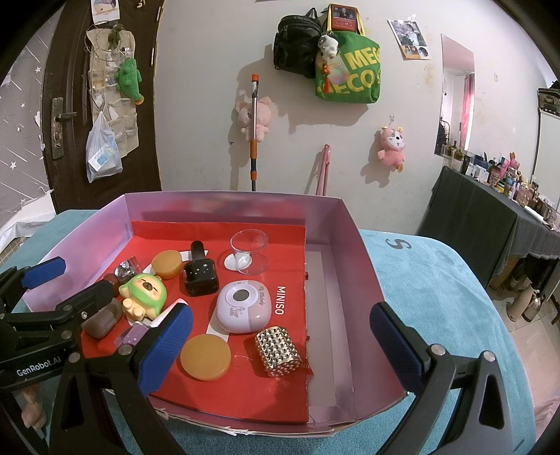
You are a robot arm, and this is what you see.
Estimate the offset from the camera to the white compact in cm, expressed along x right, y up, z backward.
-2.8, -5.1, -15.8
